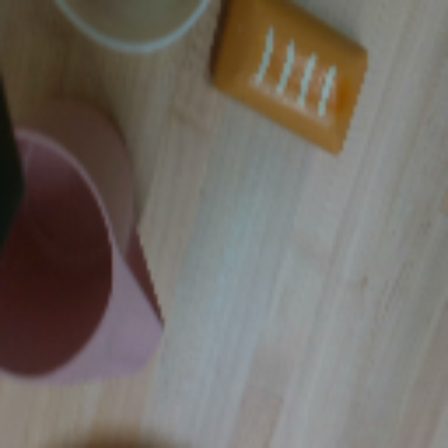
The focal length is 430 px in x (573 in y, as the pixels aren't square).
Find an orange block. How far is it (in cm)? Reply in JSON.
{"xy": [278, 61], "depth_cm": 23.4}
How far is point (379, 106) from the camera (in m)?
0.258
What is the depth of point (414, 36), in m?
0.252
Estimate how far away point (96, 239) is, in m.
0.259
